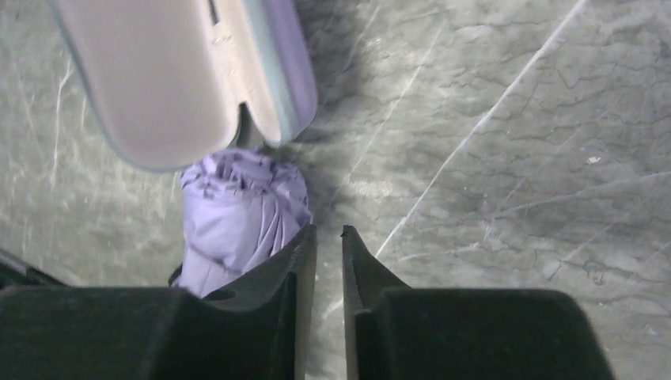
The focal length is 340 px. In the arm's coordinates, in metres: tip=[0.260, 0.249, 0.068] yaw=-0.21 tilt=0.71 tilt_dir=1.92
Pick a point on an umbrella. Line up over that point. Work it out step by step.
Umbrella: at (238, 214)
Spot straight below the gripper: (373, 195)
Offset right in the picture ≈ -0.049 m
Offset up in the picture ≈ 0.000 m
Picture right, in the arm's axes = (cos(yaw), sin(yaw)) = (cos(-0.21), sin(-0.21)) = (0.978, -0.208)
Picture up, in the arm's axes = (-sin(yaw), cos(yaw)) = (0.208, 0.978)
Move = offset right × picture right + offset up × picture up = -0.049 × (0.978, -0.208) + 0.000 × (0.208, 0.978) = (-0.048, 0.010) m
Goal = tip + move = (0.260, 0.249) + (-0.048, 0.010) = (0.212, 0.259) m
Length of the move = √((-0.048)² + 0.010²) = 0.049 m
Lined up before moving (within 0.02 m)? 0.049 ≥ 0.02, so no
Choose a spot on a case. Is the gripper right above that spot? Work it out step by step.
Case: at (183, 79)
Spot straight below the gripper: (373, 195)
Offset right in the picture ≈ -0.112 m
Offset up in the picture ≈ 0.065 m
Picture right, in the arm's axes = (cos(yaw), sin(yaw)) = (cos(-0.21), sin(-0.21)) = (0.978, -0.208)
Picture up, in the arm's axes = (-sin(yaw), cos(yaw)) = (0.208, 0.978)
Move = offset right × picture right + offset up × picture up = -0.112 × (0.978, -0.208) + 0.065 × (0.208, 0.978) = (-0.096, 0.087) m
Goal = tip + move = (0.260, 0.249) + (-0.096, 0.087) = (0.164, 0.336) m
Length of the move = √((-0.096)² + 0.087²) = 0.130 m
Lined up (within 0.02 m)? 0.130 ≥ 0.02, so no
